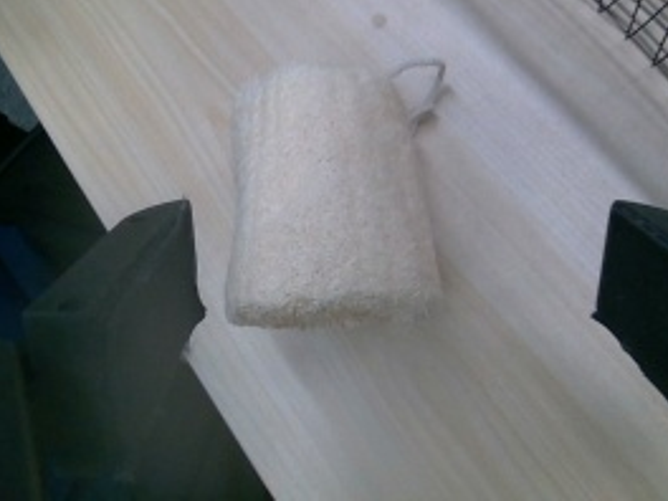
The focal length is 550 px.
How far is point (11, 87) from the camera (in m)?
1.137
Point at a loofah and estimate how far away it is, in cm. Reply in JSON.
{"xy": [330, 198], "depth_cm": 15.3}
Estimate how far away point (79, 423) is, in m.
0.065
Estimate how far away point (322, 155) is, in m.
0.158
